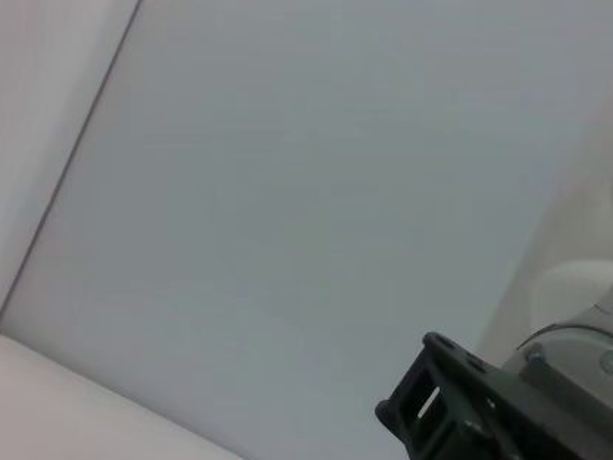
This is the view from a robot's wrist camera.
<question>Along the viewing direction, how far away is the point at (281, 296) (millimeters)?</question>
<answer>about 760 mm</answer>
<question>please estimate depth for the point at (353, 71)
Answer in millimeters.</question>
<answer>about 752 mm</answer>
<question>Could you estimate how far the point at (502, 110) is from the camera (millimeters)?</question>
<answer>about 738 mm</answer>
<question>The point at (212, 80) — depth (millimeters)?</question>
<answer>about 770 mm</answer>
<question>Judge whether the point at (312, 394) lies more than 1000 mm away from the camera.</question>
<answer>no</answer>
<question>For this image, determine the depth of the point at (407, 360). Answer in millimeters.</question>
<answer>about 746 mm</answer>
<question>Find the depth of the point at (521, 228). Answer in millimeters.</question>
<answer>about 738 mm</answer>
